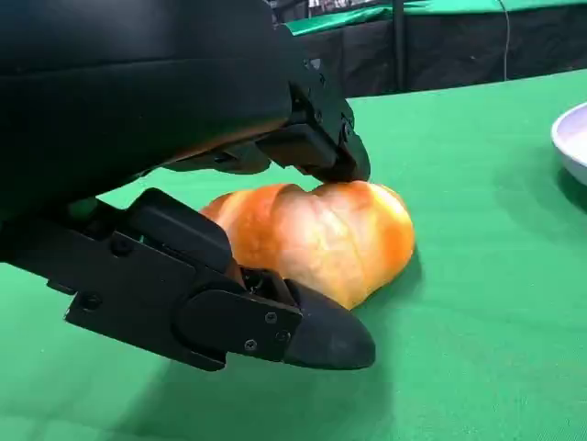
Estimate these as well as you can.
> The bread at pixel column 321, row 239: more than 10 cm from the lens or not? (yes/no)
Yes.
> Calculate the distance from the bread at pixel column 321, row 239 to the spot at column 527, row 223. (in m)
0.122 m.
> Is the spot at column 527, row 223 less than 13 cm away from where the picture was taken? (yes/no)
No.
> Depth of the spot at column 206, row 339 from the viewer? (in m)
0.083 m.
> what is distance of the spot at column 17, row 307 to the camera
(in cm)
20.5 cm.
